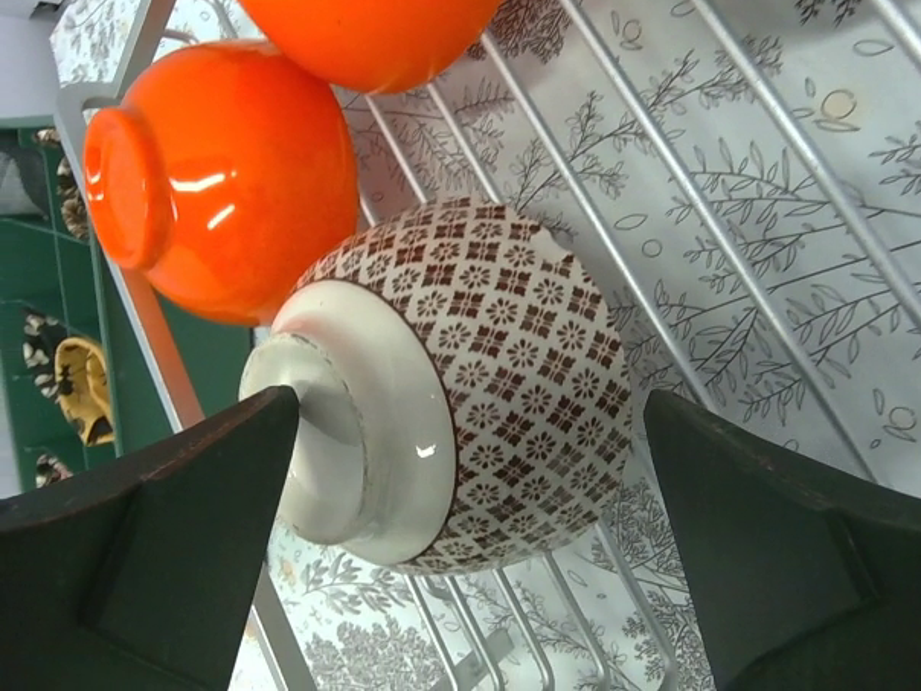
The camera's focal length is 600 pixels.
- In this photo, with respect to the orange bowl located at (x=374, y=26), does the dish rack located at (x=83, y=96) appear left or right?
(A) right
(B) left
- (B)
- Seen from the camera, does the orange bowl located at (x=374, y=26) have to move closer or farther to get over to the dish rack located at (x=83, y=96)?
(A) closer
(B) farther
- (B)
